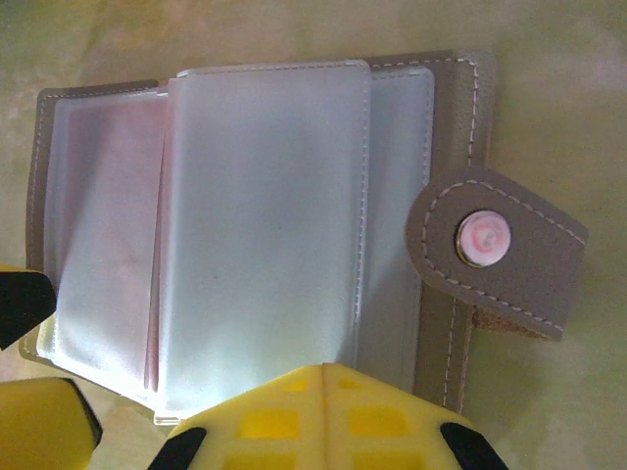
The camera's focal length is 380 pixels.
From the lens, the point at 370,417 is about 71 mm away.
The estimated depth of the point at 340,97 from the camera is 91 mm.
In this image, the depth of the point at 102,357 is roughly 121 mm.
